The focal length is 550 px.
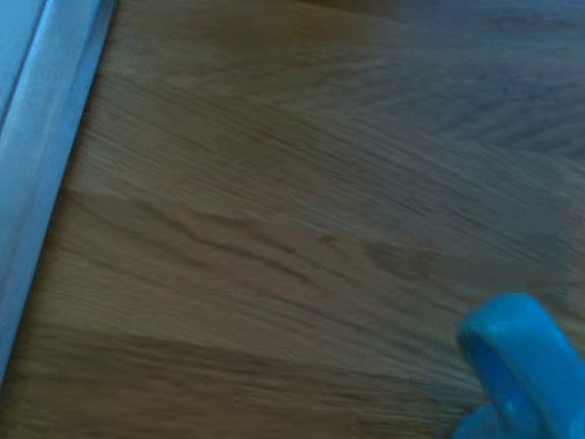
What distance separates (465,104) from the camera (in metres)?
0.240

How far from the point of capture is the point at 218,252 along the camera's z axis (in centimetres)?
21.8

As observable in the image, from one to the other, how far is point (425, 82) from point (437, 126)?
0.067 feet

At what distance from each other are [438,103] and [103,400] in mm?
180

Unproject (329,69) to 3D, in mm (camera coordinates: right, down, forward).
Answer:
(13, -66, 237)

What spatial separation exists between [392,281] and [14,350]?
0.480 ft

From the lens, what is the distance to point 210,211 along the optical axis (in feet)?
0.725

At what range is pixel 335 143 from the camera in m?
0.231

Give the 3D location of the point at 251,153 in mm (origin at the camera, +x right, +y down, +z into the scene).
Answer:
(-20, -29, 227)

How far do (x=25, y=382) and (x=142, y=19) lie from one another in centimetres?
15.1

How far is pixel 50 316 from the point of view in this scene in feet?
0.681

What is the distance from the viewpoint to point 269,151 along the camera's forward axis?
22.8 centimetres

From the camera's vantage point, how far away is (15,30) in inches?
8.63

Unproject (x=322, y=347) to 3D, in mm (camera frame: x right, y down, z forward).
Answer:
(9, 49, 215)

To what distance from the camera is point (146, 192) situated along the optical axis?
0.721 feet

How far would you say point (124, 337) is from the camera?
0.685ft

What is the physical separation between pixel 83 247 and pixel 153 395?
6.3cm

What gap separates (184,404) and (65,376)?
0.147 ft
